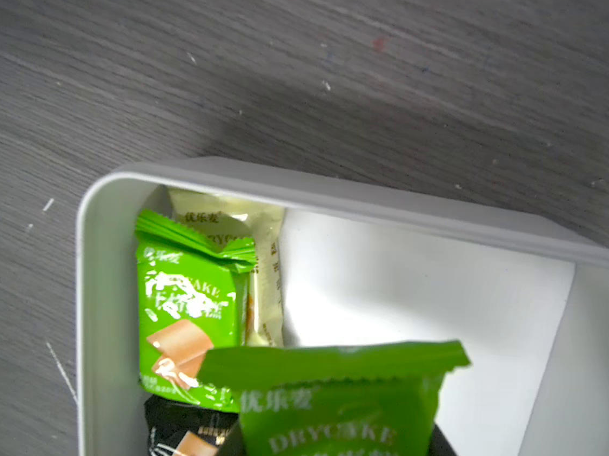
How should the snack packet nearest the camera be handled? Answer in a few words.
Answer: Grip gently to avoid crushing it.
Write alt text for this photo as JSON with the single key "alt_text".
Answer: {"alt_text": "A green snack packet close to the camera above a white bin with green, cream and black packets along its left side, on a dark wood-grain surface."}
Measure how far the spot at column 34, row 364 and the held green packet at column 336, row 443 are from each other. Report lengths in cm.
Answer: 23.4
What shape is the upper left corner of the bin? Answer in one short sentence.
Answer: The corner is rounded.
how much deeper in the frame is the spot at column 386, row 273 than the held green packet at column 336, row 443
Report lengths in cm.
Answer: 9.4
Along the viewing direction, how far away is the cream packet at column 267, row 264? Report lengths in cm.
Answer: 15.6
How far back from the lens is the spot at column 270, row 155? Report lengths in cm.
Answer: 16.8
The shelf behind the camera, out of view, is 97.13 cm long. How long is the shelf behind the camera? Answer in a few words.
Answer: 97.13 cm
